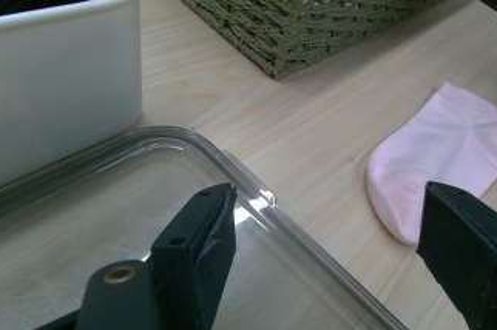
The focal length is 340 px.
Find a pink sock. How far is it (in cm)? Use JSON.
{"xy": [456, 147], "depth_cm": 25.5}
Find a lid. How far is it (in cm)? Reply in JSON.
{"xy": [79, 218], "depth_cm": 14.8}
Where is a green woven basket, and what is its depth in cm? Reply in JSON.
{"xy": [287, 33], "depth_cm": 20.8}
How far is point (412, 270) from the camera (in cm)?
18.3
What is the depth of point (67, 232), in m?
0.14
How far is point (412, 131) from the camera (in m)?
0.25
